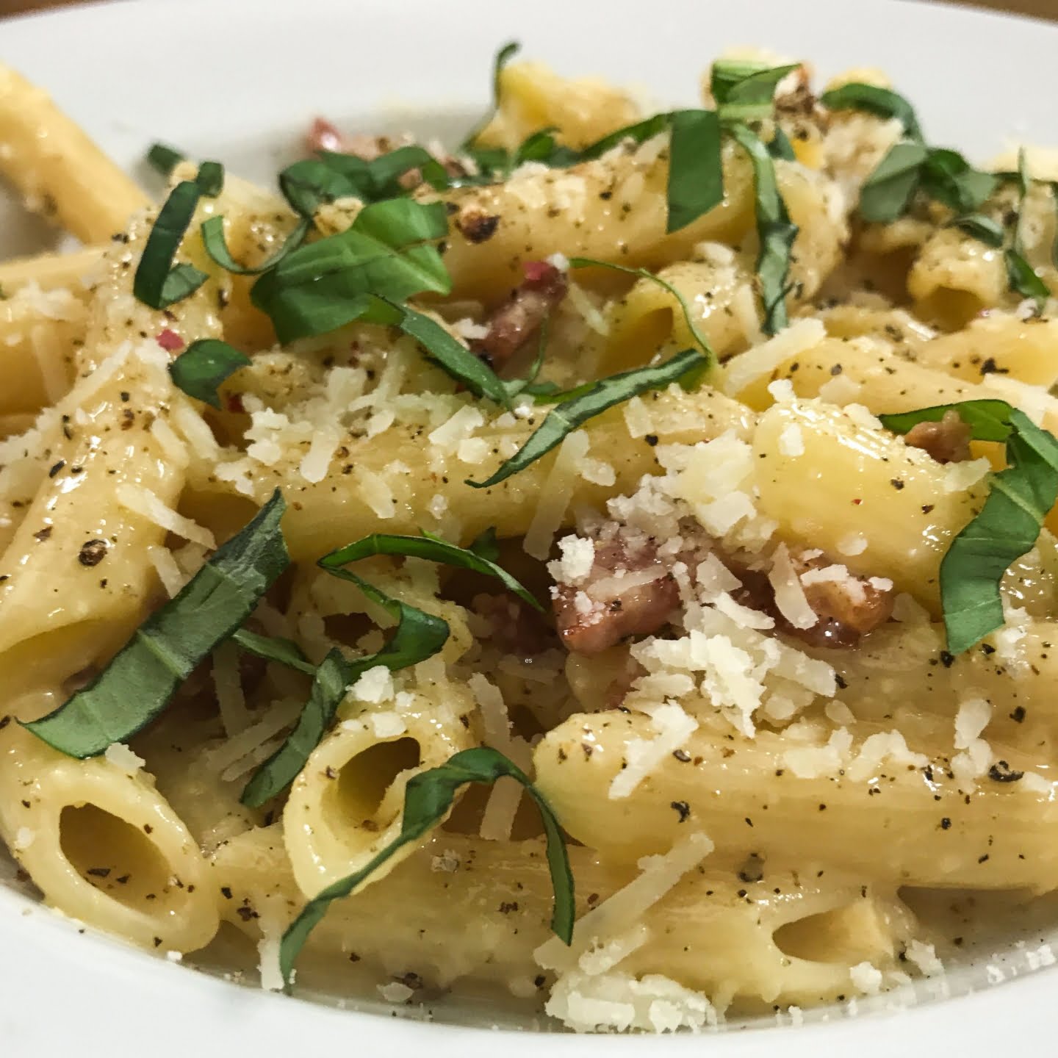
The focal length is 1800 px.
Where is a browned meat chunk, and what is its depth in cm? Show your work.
Position in the image: (825, 600)
Edges: (735, 591), (889, 617)
Span in pixels = √((889 − 735)² + (617 − 591)²) = 156 px
Real span ≈ 1.2 cm
Distance from the camera = focal length × real span / span in pixels = 1800 × 1.2 / 156 = 13.8 cm
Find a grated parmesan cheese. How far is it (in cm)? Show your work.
Position in the image: (627, 903)
Edges: (544, 968), (707, 837)
Span in pixels = √((707 − 544)² + (968 − 837)²) = 209 px
Real span ≈ 1.6 cm
Distance from the camera = focal length × real span / span in pixels = 1800 × 1.6 / 209 = 13.8 cm
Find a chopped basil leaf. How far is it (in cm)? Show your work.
Position in the image: (425, 818)
Edges: (283, 934), (544, 799)
Span in pixels = √((544 − 283)² + (934 − 799)²) = 294 px
Real span ≈ 2.2 cm
Distance from the camera = focal length × real span / span in pixels = 1800 × 2.2 / 294 = 13.5 cm
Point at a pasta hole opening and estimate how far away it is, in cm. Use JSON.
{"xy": [839, 935], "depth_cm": 13.9}
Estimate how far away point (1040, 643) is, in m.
0.14
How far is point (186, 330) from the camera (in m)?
0.16
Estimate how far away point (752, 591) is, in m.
0.15
